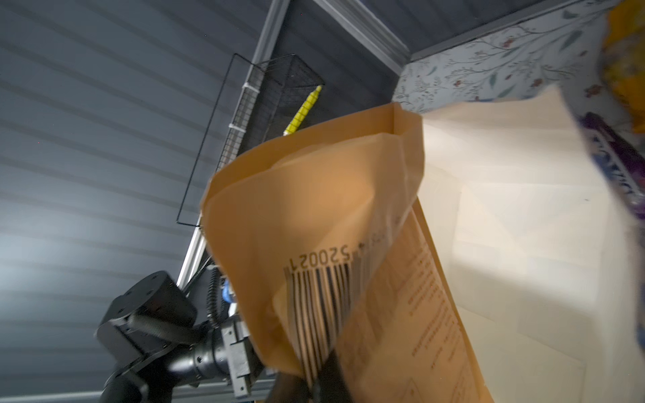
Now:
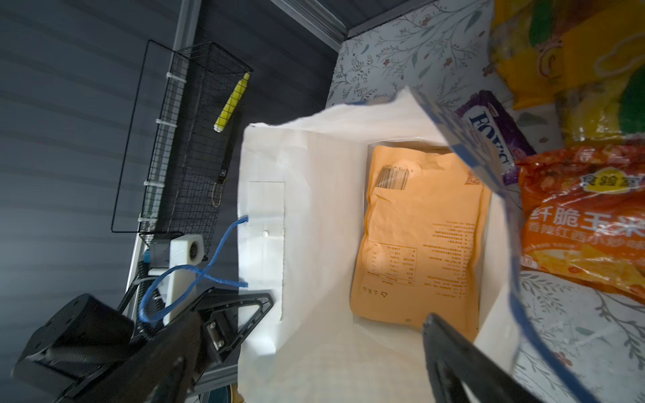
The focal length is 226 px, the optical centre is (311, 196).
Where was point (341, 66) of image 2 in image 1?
[403, 87]
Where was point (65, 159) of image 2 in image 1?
[150, 152]
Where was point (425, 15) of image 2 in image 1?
[507, 37]
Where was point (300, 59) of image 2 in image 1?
[362, 79]
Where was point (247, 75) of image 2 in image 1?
[319, 87]
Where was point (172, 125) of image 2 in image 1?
[242, 130]
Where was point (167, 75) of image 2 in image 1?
[244, 85]
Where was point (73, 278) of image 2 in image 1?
[137, 262]
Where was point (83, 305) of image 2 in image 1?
[162, 280]
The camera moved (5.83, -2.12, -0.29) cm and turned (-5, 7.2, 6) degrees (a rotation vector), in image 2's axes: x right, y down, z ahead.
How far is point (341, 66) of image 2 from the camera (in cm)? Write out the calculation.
Same point in image 1: (403, 87)
Lens distortion: small, but non-square pixels can throw off triangulation
Depth by eye ~ 63.0 cm
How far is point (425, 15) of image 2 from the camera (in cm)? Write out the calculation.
Same point in image 1: (507, 37)
Lens distortion: small, but non-square pixels can throw off triangulation
Depth by eye ~ 44.4 cm
